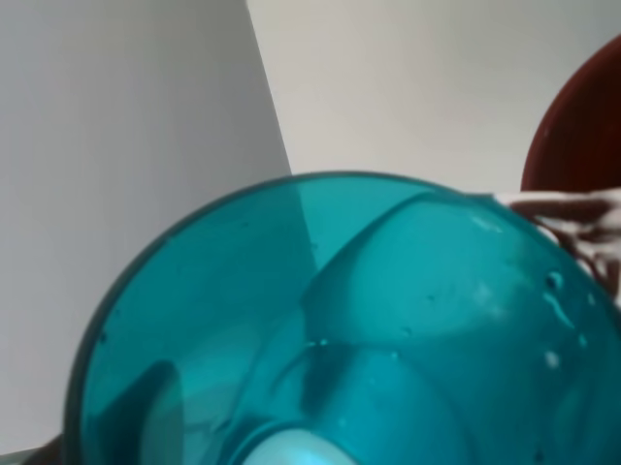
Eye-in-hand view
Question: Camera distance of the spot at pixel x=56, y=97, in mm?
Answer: The spot at pixel x=56, y=97 sits about 392 mm away.

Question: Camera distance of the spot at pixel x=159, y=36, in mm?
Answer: The spot at pixel x=159, y=36 sits about 461 mm away.

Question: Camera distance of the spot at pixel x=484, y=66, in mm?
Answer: The spot at pixel x=484, y=66 sits about 263 mm away.

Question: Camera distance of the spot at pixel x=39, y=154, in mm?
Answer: The spot at pixel x=39, y=154 sits about 374 mm away.

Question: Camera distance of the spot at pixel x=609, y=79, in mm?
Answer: The spot at pixel x=609, y=79 sits about 148 mm away.

